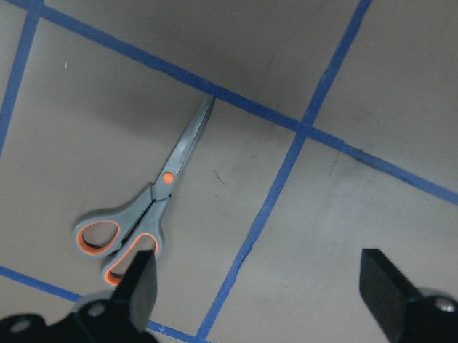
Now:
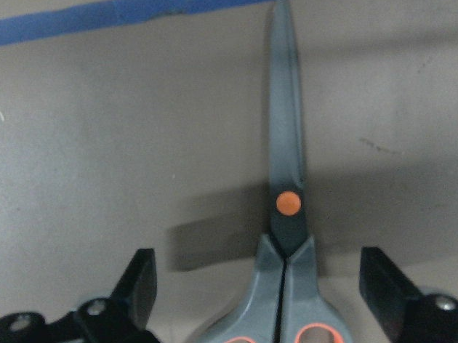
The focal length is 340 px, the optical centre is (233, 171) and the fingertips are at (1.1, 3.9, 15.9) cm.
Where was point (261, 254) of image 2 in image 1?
[144, 192]
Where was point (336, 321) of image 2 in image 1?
[159, 238]
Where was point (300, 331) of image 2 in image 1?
[142, 234]
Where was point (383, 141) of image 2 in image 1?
[222, 176]
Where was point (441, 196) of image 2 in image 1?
[233, 212]
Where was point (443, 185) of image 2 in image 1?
[235, 208]
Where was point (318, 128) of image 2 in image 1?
[198, 155]
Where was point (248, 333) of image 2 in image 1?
[119, 222]
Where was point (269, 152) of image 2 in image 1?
[173, 152]
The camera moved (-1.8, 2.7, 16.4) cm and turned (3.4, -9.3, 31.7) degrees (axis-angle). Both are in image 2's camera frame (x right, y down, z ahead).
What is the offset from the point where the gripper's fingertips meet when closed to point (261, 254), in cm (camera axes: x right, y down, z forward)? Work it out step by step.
Same point in image 1: (144, 192)
Lens distortion: small
With the camera's turn undone = (144, 192) rotated by (-3.4, 9.3, -31.7) degrees = (227, 239)
Disparity in x = 227 - 261 = -34 px
Pixels from centre = 227 - 233 = -6 px
Depth = (focal length * move right - pixels from centre * move ahead) / disparity = (340 * (-1.8) - (-6) * 16.4) / (-34) = (-612 - (-98.4)) / (-34) = -513.6 / (-34) = 15.1 cm
Right of the camera = (x - centre x) * depth / focal length = (261 - 233) * 15.1 / 340 = 1.2 cm
Down from the camera = (y - centre y) * depth / focal length = (254 - 171) * 15.1 / 340 = 3.7 cm
From the fingertips = (right, down, depth) - fingertips = (1.2, 3.7, 15.1) - (1.1, 3.9, 15.9) = (0.1, -0.2, -0.8) cm
Between the fingers? yes
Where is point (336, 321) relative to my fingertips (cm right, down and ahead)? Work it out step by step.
Same point in image 1: (159, 238)
Lens distortion: small
With the camera's turn undone = (159, 238) rotated by (-3.4, 9.3, -31.7) degrees = (263, 272)
Disparity in x = 263 - 336 = -73 px
Pixels from centre = 263 - 233 = 30 px
Depth = (focal length * move right - pixels from centre * move ahead) / disparity = (340 * (-1.8) - 30 * 16.4) / (-73) = (-612 - 492) / (-73) = -1104 / (-73) = 15.1 cm
Right of the camera = (x - centre x) * depth / focal length = (336 - 233) * 15.1 / 340 = 4.6 cm
Down from the camera = (y - centre y) * depth / focal length = (321 - 171) * 15.1 / 340 = 6.7 cm
From the fingertips = (right, down, depth) - fingertips = (4.6, 6.7, 15.1) - (1.1, 3.9, 15.9) = (3.5, 2.8, -0.8) cm
Between the fingers? no
